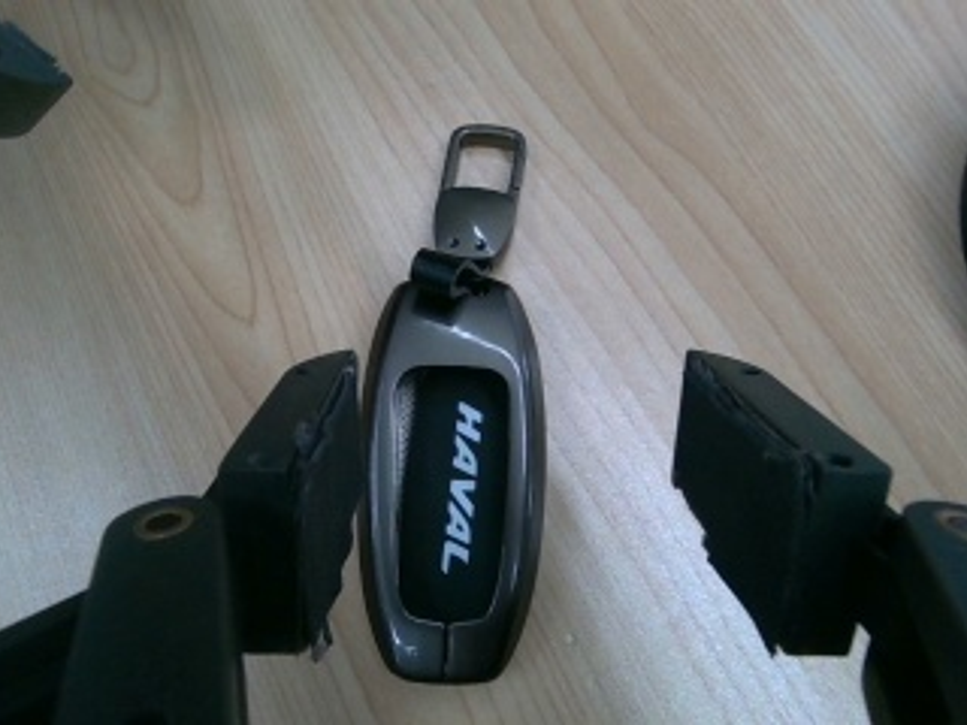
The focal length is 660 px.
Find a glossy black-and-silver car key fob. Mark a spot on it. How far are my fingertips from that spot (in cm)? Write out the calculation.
Where the fingertips would meet: at (516, 400), depth ≈ 11.2 cm
Glossy black-and-silver car key fob: at (448, 512), depth ≈ 14.6 cm
Ahead = object depth − fingertip depth = 14.6 − 11.2 = 3.4 cm
Right of the fingertips ≈ -1.2 cm
Down from the fingertips ≈ 2.7 cm
Straight-line distance = √(ahead² + right² + down²) = √(3.4² + (-1.2)² + 2.7²) = 4.5 cm
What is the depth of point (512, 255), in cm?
17.5
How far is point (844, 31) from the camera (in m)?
0.195
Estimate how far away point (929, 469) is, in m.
0.158
